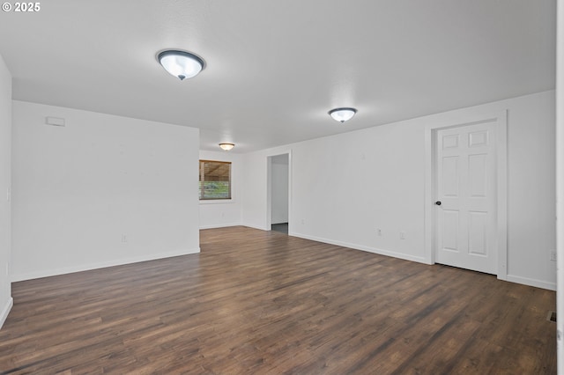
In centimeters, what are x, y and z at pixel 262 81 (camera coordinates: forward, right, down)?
(296, -22, -117)

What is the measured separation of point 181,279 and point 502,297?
155 inches

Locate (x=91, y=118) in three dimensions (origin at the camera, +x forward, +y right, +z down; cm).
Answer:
(419, -297, -108)

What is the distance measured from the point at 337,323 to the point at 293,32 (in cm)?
250

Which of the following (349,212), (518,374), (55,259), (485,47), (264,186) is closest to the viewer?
(518,374)

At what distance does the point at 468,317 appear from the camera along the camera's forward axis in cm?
258

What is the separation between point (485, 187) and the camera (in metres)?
3.87

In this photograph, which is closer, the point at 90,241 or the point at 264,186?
the point at 90,241

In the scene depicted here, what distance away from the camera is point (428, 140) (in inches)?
171

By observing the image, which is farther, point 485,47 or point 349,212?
point 349,212

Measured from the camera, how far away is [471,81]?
298 cm

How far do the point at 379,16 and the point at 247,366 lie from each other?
8.49 ft

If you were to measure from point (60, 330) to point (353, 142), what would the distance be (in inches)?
203

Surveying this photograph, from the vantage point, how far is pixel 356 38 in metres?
2.12

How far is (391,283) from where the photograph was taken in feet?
11.5

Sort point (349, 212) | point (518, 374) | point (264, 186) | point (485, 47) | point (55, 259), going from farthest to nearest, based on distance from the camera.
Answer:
point (264, 186) → point (349, 212) → point (55, 259) → point (485, 47) → point (518, 374)

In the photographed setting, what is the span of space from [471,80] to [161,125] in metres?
4.66

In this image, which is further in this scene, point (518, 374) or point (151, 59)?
point (151, 59)

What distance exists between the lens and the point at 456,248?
4207 millimetres

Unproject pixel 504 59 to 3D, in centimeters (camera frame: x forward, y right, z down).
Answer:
(246, 204, -118)

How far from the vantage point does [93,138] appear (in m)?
4.21

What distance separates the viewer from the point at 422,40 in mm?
2141

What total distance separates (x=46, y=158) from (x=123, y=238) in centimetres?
158
